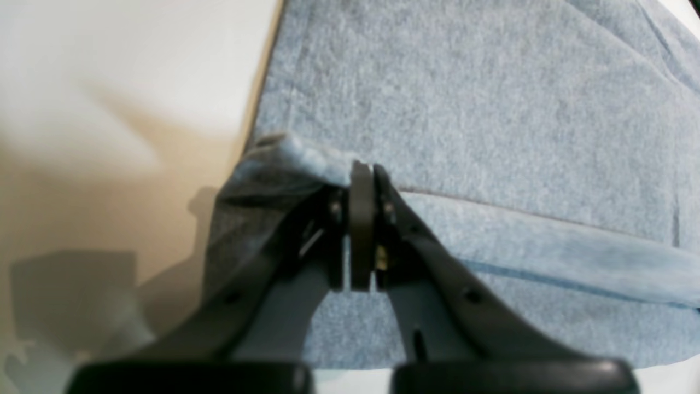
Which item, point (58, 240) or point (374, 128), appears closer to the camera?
point (58, 240)

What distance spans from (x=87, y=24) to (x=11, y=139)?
0.063 meters

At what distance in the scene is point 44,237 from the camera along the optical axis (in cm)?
13.4

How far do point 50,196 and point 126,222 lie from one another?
0.109 ft

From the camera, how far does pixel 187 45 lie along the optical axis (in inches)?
5.94

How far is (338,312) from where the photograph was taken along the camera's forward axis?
17.2cm

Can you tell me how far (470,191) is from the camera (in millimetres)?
216

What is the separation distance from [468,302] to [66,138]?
0.592 ft

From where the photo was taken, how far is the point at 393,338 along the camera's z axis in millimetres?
180

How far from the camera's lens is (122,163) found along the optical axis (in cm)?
14.2

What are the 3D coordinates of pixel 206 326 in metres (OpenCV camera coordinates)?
(-0.028, 0.024, 0.056)

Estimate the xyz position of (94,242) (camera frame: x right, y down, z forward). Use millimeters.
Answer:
(-124, 20, 139)

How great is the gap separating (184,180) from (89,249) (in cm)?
5.3

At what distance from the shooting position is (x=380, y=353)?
178mm

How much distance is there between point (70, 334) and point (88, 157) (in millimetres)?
83

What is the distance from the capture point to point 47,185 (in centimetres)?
13.4

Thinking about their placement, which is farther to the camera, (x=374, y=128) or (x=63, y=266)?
(x=374, y=128)

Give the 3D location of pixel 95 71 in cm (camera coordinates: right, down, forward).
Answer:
(-12.3, -6.1, 13.9)

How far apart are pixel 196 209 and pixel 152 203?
0.020 metres

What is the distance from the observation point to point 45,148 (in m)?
0.133

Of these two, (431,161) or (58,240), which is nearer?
(58,240)
